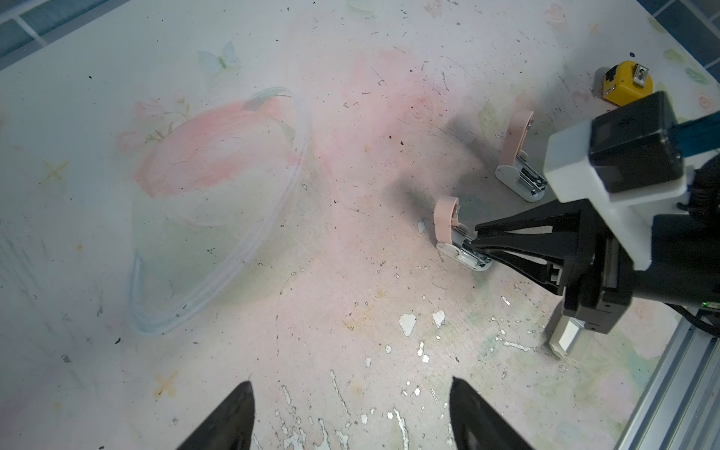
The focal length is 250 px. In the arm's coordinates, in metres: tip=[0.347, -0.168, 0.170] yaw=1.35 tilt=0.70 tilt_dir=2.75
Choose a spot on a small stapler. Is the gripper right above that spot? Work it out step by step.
Small stapler: at (443, 228)
Going straight down, the gripper lands at: (325, 338)
Gap right in the image ~ 0.117 m
Gap up in the image ~ 0.100 m
Image right, in the arm's axes = (cos(yaw), sin(yaw)) = (cos(1.35), sin(1.35)) = (0.219, 0.976)
Image up, in the arm's axes = (-sin(yaw), cos(yaw)) = (-0.976, 0.219)
Move = gap right * image right + gap up * image up = 0.117 * (0.219, 0.976) + 0.100 * (-0.976, 0.219) = (-0.072, 0.136) m
Target = tip + move = (0.347, -0.168) + (-0.072, 0.136) = (0.275, -0.032) m
Length of the move = sqrt((-0.072)**2 + 0.136**2) = 0.154 m
Lined up (within 0.02 m)? 0.154 >= 0.02, so no
